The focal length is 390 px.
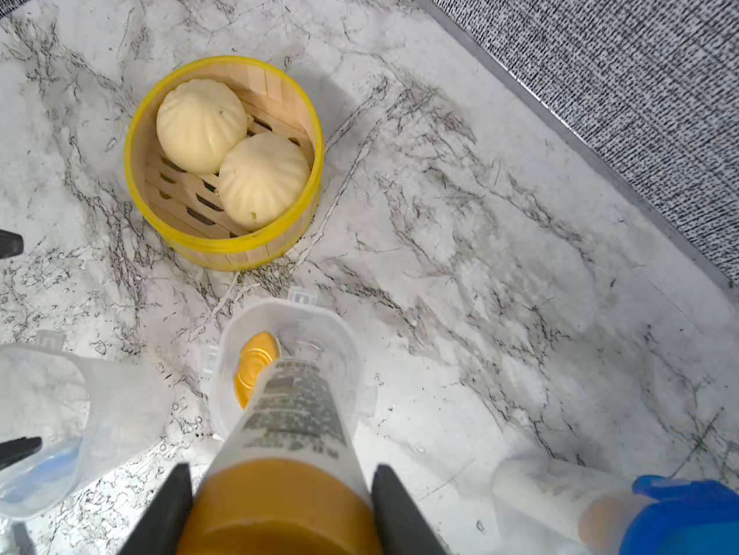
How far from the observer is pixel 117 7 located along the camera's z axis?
0.381m

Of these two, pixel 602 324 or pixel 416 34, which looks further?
pixel 416 34

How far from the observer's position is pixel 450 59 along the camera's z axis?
1.409ft

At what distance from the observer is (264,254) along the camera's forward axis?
12.31 inches

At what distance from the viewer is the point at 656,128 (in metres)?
0.401

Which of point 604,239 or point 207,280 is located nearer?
point 207,280

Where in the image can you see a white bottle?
(292, 414)

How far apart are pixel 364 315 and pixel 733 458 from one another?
11.71 inches

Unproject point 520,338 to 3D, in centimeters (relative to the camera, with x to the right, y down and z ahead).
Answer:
(12.2, 4.8, 37.2)

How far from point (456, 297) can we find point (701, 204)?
0.740 ft

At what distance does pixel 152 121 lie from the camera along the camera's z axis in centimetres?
30.0

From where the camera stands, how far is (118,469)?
0.284 metres

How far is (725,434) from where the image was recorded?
38.1 cm

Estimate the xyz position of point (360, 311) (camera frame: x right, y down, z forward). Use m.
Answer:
(-0.012, 0.027, 0.352)

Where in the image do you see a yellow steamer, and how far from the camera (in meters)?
(221, 165), 0.301 meters

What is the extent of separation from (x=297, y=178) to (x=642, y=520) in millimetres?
262

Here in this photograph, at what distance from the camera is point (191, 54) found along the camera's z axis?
1.256 ft

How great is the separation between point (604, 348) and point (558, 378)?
4.7cm

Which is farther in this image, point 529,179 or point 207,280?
point 529,179
